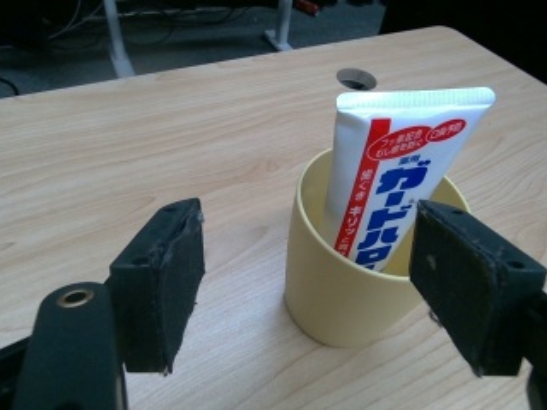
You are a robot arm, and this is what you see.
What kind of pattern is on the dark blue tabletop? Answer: The tabletop is not dark blue; it is light brown with a wood-grain pattern.
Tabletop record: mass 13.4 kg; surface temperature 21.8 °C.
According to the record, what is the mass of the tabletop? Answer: 13.4 kg
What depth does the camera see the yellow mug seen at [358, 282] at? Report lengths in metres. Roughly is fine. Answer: 0.16m
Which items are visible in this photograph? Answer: A pale yellow cup, a white tube with Japanese lettering, black gripper fingers, and a table with a round hole are visible.
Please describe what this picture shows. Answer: A white tube with red and blue Japanese lettering stands in a pale yellow cup on a light wooden table, with black gripper fingers on either side.
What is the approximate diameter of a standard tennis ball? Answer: A standard tennis ball is approximately 6.7 centimetres in diameter.
